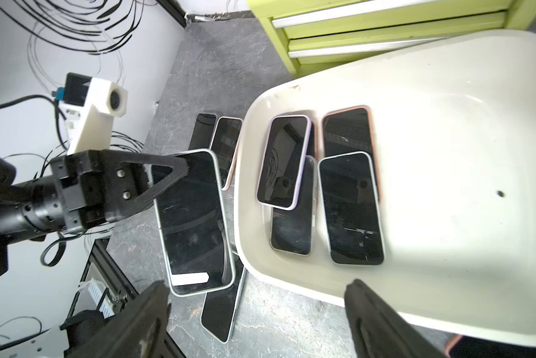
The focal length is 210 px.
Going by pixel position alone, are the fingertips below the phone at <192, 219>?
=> Yep.
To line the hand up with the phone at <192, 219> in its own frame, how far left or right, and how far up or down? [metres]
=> Move 0.078 m left and 0.063 m down.
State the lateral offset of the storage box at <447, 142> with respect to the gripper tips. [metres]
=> 0.247 m right, more or less.
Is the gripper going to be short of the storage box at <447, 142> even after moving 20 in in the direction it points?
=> Nope.
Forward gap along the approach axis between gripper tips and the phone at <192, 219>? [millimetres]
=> It's 128 mm.
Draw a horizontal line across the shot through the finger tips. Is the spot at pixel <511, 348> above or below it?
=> The spot at pixel <511, 348> appears below the finger tips in the shot.
